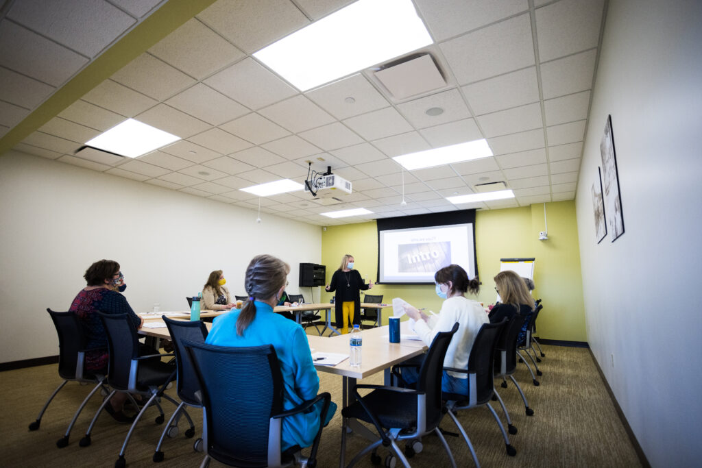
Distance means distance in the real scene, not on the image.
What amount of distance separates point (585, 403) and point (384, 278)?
5.86 m

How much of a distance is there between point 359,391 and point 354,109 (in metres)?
2.77

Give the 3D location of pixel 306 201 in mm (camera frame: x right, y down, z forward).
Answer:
(-965, -703, 7277)

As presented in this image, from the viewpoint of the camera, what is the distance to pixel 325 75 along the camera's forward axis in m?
2.88

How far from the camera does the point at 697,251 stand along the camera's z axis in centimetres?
111

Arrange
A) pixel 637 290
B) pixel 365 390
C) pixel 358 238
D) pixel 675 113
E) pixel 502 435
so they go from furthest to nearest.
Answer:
pixel 358 238 → pixel 365 390 → pixel 502 435 → pixel 637 290 → pixel 675 113

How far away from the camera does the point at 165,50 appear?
8.51ft

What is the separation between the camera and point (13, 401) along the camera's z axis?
3264 millimetres

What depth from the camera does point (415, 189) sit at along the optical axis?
20.7 ft

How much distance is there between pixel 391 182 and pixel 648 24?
4.48 meters

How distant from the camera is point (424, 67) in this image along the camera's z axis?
2760 mm

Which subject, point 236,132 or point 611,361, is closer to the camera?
point 611,361

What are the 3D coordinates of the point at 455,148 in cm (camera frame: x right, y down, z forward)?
(140, -115, 446)

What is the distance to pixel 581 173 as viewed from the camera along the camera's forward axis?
5.04 m

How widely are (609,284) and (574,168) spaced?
2610mm

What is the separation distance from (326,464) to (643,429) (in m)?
2.01

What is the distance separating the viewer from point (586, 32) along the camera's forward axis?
2.36 metres

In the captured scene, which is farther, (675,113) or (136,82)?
(136,82)

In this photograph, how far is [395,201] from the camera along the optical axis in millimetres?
7277

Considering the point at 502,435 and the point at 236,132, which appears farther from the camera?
the point at 236,132

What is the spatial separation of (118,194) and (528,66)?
6275 millimetres

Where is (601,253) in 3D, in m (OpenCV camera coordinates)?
(2.67, 0.20, 3.55)

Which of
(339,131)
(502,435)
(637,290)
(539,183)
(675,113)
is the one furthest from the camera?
(539,183)
